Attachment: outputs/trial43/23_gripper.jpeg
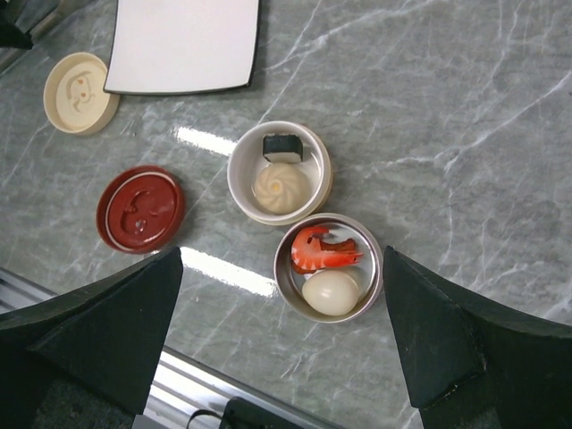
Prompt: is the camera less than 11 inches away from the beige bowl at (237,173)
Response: No.

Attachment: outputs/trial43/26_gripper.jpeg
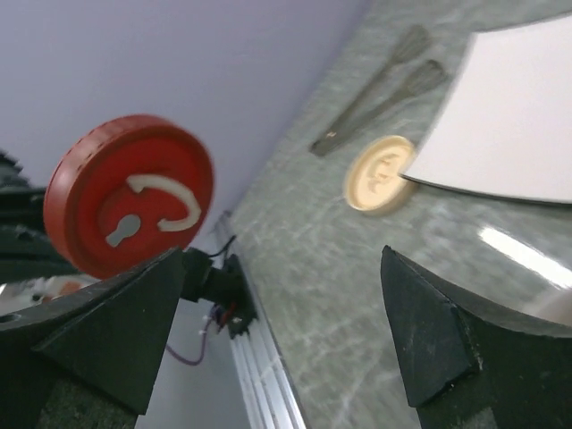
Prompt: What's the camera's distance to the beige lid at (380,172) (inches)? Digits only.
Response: 20

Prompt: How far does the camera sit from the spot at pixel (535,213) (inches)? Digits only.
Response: 12

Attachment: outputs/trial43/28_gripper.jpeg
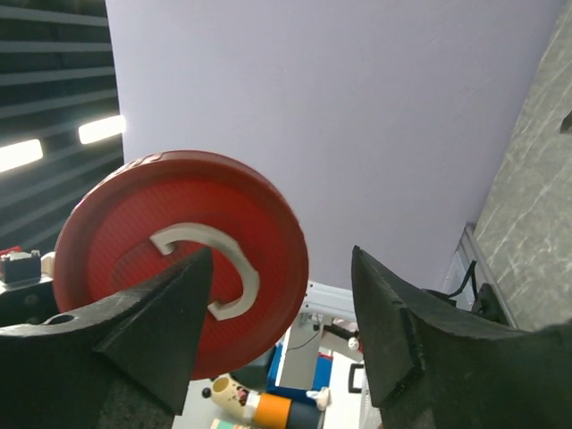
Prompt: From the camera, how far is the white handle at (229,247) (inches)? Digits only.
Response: 6

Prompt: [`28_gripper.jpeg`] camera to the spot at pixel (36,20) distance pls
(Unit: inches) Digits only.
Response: 75

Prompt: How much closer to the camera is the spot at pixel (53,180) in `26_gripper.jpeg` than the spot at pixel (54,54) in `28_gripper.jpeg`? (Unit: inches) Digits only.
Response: 74

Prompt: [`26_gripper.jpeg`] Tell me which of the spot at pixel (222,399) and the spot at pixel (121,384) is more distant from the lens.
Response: spot at pixel (222,399)

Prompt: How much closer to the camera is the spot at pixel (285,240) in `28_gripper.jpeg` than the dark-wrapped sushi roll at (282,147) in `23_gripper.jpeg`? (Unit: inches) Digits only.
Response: 8

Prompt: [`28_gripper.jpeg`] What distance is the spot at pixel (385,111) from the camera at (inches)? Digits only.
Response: 28

